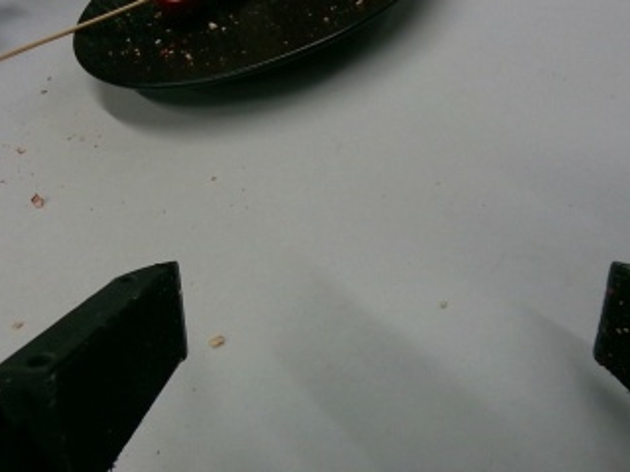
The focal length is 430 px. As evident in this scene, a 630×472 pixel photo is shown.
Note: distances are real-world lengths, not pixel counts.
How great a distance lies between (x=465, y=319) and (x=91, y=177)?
0.569 feet

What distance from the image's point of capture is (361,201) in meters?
0.150

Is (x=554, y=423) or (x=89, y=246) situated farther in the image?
(x=89, y=246)

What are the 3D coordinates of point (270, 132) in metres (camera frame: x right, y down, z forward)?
(-0.019, -0.044, 0.186)

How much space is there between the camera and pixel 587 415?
0.309 ft

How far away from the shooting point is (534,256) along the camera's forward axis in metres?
0.120

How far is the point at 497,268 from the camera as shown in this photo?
0.398ft

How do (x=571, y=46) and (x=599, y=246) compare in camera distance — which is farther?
(x=571, y=46)

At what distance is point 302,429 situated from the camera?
111 mm

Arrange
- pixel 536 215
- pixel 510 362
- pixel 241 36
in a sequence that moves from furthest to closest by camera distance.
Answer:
pixel 241 36, pixel 536 215, pixel 510 362

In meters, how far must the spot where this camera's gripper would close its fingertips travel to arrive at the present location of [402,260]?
0.023

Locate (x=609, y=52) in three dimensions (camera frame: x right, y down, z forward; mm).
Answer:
(117, -73, 159)

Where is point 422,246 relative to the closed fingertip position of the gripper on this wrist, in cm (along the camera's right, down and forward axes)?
(1.6, -0.3, 2.2)

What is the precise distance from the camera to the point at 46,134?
23.5 cm

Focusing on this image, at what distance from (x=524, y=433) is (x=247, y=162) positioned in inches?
5.37

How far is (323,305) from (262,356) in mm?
23

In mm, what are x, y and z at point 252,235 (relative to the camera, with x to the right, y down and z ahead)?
(-22, 0, 155)

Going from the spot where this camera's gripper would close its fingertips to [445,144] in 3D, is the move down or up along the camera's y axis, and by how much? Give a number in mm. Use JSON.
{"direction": "up", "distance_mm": 40}

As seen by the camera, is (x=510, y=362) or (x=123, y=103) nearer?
(x=510, y=362)

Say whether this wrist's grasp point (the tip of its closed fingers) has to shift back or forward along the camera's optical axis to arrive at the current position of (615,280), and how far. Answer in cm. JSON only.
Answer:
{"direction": "back", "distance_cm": 3.8}

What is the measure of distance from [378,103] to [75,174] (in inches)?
5.62

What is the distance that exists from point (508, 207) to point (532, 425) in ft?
0.215

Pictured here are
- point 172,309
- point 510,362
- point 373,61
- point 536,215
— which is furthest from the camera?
point 373,61

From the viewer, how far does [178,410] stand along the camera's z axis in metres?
0.124

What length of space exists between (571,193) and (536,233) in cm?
1.9

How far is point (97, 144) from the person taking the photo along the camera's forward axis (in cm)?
21.7

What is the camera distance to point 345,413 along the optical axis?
4.35 inches
